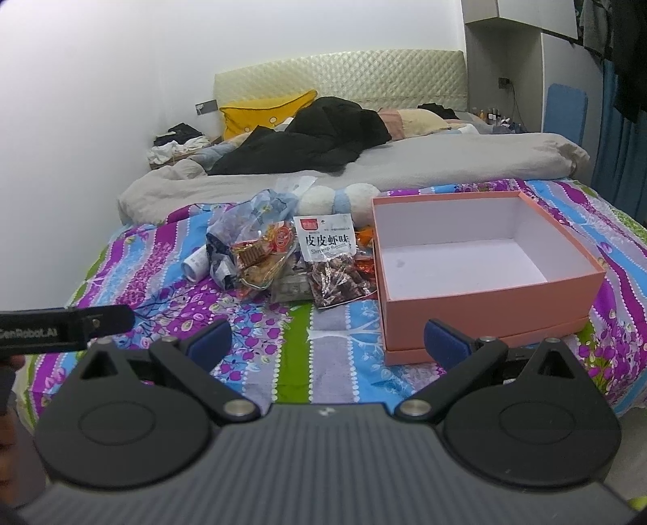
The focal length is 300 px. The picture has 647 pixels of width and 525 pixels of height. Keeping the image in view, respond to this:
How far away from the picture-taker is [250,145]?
1.004 meters

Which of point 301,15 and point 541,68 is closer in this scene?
point 541,68

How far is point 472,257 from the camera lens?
0.557m

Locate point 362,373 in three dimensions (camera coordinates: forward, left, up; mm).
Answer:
(378, -46, -165)

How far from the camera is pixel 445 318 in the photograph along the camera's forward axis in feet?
1.077

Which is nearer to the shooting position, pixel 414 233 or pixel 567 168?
pixel 414 233

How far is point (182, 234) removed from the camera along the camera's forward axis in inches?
29.70

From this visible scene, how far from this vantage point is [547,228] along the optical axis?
444 mm

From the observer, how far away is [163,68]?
172.7 centimetres

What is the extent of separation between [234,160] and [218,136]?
126.4cm

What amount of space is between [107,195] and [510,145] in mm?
1900

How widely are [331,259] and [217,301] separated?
0.227m

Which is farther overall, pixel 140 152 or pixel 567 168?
pixel 140 152

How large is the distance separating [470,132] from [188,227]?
3.929ft

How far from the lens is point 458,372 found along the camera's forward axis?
2.73 inches

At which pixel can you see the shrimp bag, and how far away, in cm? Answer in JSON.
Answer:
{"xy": [330, 259], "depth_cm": 53.5}

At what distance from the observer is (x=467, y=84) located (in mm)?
1792

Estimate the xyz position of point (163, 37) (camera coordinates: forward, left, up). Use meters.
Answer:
(1.588, 1.239, 1.613)
